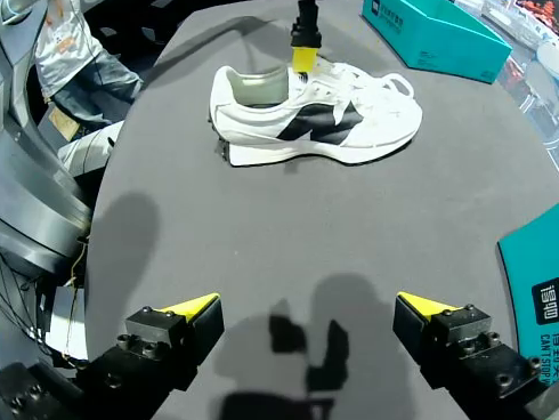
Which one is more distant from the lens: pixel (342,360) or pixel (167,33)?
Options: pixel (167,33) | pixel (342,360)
pixel (167,33)
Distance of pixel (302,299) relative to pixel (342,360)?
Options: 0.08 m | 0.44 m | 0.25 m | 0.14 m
0.08 m
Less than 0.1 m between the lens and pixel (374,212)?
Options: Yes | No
No
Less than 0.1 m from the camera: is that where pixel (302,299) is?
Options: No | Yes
No
